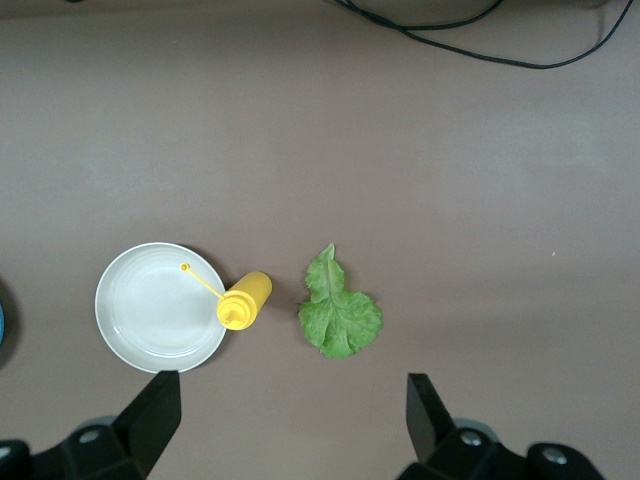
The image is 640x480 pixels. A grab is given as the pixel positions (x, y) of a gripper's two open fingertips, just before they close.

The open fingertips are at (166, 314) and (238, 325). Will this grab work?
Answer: No

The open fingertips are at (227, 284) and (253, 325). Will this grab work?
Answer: Yes

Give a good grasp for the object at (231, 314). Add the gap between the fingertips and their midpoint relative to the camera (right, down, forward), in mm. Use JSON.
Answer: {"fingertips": [[219, 286], [262, 322]], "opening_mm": 67, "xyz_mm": [-97, 76, 465]}

